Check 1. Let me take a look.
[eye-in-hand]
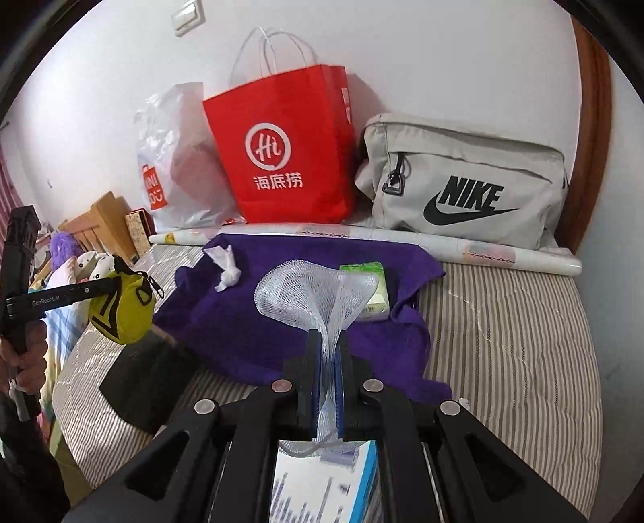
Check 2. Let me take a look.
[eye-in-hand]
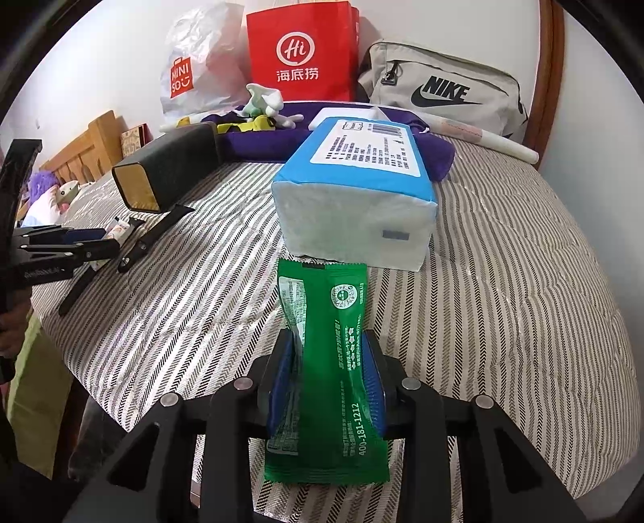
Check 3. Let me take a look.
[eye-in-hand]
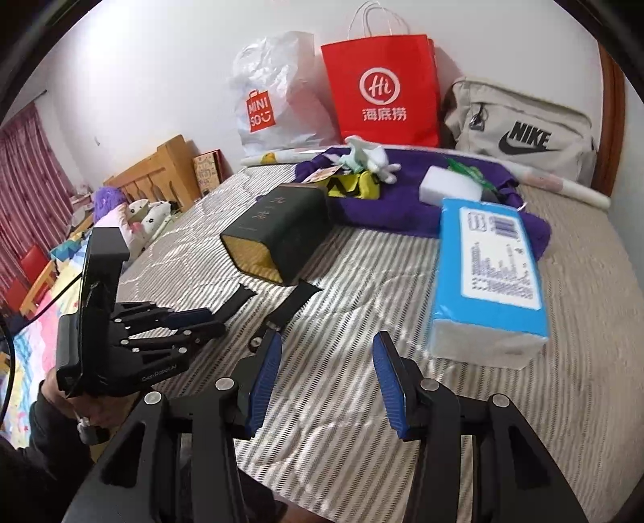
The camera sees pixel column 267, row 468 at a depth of 139 mm.
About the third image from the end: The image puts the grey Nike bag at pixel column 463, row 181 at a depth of 280 mm.
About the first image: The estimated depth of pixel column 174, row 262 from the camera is 446 mm.
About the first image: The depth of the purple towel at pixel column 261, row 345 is 271 mm.
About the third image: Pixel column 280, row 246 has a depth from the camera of 242 mm.
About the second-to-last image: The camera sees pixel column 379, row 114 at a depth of 285 mm.
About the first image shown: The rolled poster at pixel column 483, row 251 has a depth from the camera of 291 mm.
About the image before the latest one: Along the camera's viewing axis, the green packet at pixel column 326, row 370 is 100 mm out.
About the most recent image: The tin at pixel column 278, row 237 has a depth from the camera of 237 mm.
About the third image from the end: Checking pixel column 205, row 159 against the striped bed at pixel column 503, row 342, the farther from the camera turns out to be pixel column 205, row 159.
